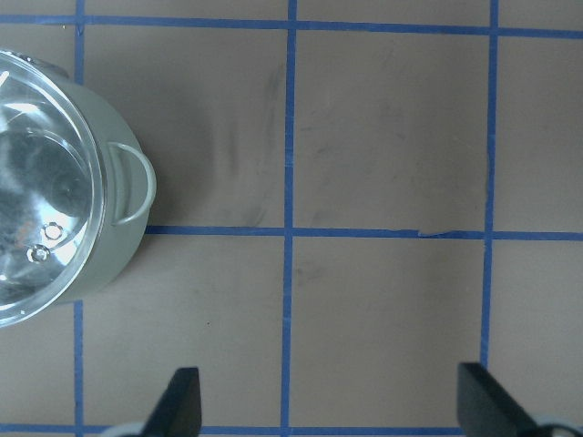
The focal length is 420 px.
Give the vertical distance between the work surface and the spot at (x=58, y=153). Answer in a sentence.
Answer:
It's 4.1 cm up.
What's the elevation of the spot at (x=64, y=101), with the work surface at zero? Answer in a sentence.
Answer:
It's 13.1 cm up.
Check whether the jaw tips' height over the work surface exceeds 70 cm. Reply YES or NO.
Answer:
NO.
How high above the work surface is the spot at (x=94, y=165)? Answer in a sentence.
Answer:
It's 13.6 cm up.
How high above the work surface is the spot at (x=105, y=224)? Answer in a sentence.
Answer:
It's 13.1 cm up.
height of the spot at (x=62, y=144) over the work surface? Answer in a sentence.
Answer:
It's 4.4 cm up.
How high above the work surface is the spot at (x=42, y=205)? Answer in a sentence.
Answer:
Its height is 4.2 cm.
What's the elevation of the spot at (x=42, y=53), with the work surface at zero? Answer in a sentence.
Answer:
It's 0.0 cm up.
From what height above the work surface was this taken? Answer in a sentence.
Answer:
The camera is at 49.1 cm.
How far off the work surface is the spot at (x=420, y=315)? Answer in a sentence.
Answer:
It's 0.0 cm up.
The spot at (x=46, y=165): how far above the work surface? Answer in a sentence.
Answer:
Its height is 3.9 cm.
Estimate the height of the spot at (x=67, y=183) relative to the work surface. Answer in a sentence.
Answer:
Its height is 3.7 cm.
